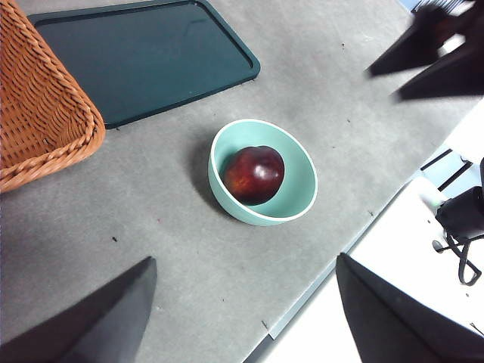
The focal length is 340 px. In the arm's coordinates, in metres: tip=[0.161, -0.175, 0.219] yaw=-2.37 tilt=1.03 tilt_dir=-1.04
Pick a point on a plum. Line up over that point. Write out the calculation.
Plum: pixel (254, 173)
Going straight down, the gripper lands at: (157, 357)
Offset right in the picture ~ 0.062 m
Offset up in the picture ~ 0.160 m
Picture right, in the arm's axes = (cos(yaw), sin(yaw)) = (cos(-2.37), sin(-2.37)) = (-0.717, -0.697)
Picture up, in the arm's axes = (-sin(yaw), cos(yaw)) = (0.697, -0.717)
Move = offset right * picture right + offset up * picture up = 0.062 * (-0.717, -0.697) + 0.160 * (0.697, -0.717) = (0.067, -0.158) m
Target = tip + move = (0.161, -0.175) + (0.067, -0.158) = (0.228, -0.333) m
Length of the move = sqrt(0.067**2 + (-0.158)**2) = 0.172 m
Lined up before the move (within 0.02 m)? 0.172 >= 0.02, so no
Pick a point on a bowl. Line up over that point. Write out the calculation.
Bowl: pixel (300, 170)
Going straight down, the gripper lands at: (157, 357)
Offset right in the picture ~ 0.124 m
Offset up in the picture ~ 0.189 m
Picture right, in the arm's axes = (cos(yaw), sin(yaw)) = (cos(-2.37), sin(-2.37)) = (-0.717, -0.697)
Picture up, in the arm's axes = (-sin(yaw), cos(yaw)) = (0.697, -0.717)
Move = offset right * picture right + offset up * picture up = 0.124 * (-0.717, -0.697) + 0.189 * (0.697, -0.717) = (0.043, -0.222) m
Target = tip + move = (0.161, -0.175) + (0.043, -0.222) = (0.204, -0.397) m
Length of the move = sqrt(0.043**2 + (-0.222)**2) = 0.226 m
Lined up before the move (within 0.02 m)? 0.226 >= 0.02, so no
